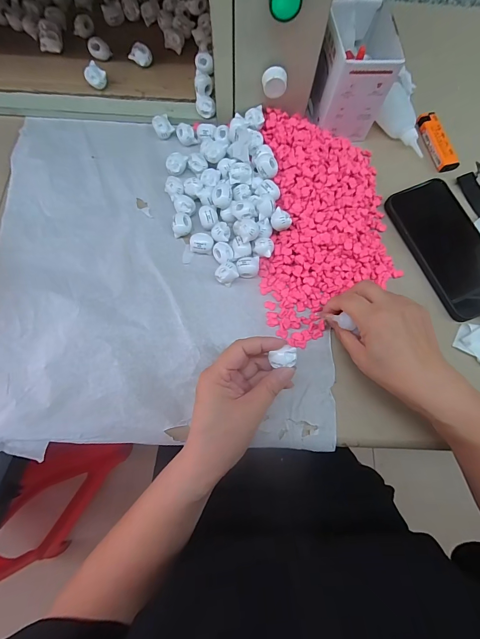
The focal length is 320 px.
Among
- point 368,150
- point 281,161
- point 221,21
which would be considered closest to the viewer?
point 221,21

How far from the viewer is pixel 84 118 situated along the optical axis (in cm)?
39.9

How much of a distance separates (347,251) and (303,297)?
0.07m

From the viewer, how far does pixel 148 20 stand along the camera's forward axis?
427 mm

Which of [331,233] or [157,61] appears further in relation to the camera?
[157,61]

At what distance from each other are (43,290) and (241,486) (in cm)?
30.4

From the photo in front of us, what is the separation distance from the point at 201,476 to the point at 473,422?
0.739 ft

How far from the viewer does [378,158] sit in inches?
15.84

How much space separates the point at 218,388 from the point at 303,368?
0.340ft

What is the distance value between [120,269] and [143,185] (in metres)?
0.11

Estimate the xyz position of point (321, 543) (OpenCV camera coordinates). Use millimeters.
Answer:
(92, 253, 361)

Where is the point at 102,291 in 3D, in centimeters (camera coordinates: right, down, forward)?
(-14.5, -2.9, 33.7)

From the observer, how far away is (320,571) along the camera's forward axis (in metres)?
0.34

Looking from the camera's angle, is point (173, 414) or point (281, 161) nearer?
point (173, 414)

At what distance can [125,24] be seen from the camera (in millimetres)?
427

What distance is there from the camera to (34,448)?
309 mm

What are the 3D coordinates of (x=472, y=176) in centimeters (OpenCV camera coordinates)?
(28.4, -17.5, 39.0)

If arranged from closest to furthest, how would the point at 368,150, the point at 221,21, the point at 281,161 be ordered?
the point at 221,21 → the point at 281,161 → the point at 368,150

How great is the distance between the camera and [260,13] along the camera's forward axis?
290 mm

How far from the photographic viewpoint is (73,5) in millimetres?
431

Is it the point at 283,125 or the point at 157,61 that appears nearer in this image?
the point at 283,125

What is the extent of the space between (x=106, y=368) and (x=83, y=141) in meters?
0.29

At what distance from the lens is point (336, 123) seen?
379 mm
